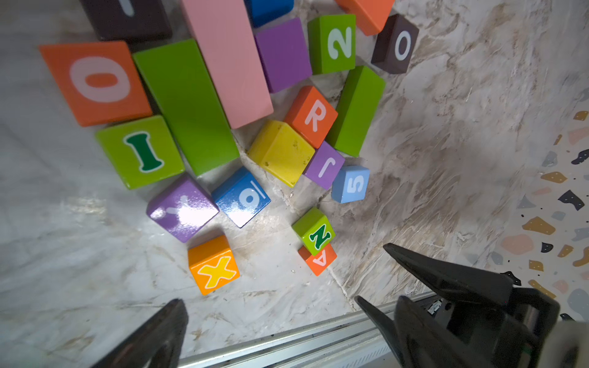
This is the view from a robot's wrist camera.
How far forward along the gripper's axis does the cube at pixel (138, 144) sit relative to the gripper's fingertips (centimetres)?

About 3.6 cm.

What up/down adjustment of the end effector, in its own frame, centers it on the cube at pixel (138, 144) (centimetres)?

Up 6.2 cm.

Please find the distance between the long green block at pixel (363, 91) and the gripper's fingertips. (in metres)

About 0.148 m.

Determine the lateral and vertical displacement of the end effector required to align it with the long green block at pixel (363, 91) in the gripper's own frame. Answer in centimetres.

Right 5.5 cm, up 8.1 cm.

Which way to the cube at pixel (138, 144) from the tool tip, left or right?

Left.

